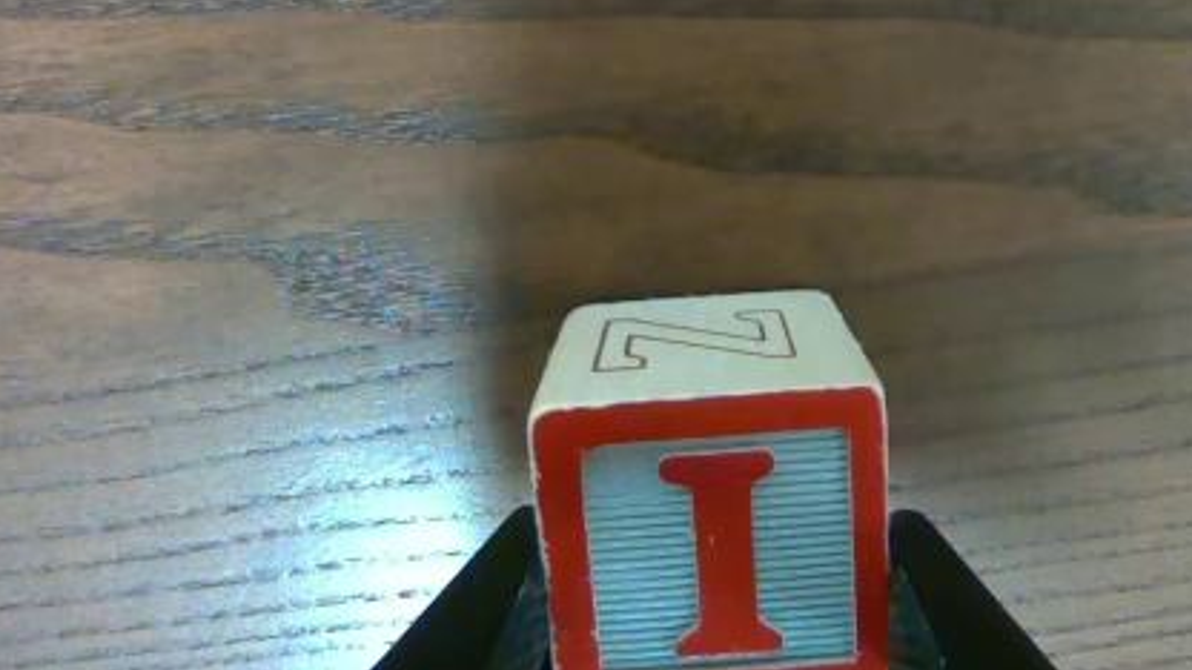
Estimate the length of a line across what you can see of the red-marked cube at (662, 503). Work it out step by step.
True size ≈ 3.0 cm
Edge pixels: (538, 513), (884, 488)
Size in pixels = sqrt((884 - 538)^2 + (513 - 488)^2) = 347 px
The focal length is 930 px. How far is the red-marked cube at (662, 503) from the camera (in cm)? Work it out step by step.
Distance from the camera = focal length * true size / size in pixels = 930 * 3.0 / 347 = 8.0 cm
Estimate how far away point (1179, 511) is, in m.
0.114
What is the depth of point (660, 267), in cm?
10.8
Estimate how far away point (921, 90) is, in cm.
10.6
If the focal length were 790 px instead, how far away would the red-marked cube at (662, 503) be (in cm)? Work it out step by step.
Distance from the camera = focal length * true size / size in pixels = 790 * 3.0 / 347 = 6.8 cm
